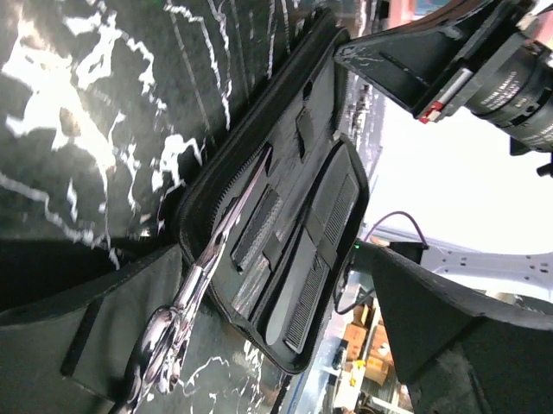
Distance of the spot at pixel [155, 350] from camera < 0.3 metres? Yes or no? yes
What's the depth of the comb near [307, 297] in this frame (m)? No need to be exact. about 0.30 metres
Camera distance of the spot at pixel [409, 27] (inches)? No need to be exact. about 10 inches
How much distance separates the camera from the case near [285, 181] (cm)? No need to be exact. about 25 centimetres
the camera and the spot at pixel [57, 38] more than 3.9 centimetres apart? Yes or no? yes
